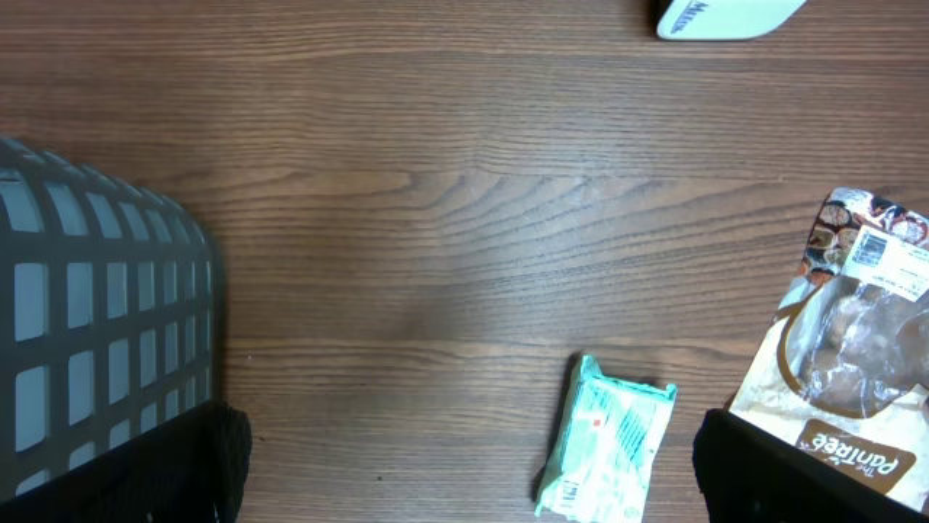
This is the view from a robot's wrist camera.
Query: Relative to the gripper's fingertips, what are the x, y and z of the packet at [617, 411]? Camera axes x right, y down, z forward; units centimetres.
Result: (10.5, 6.9, 22.9)
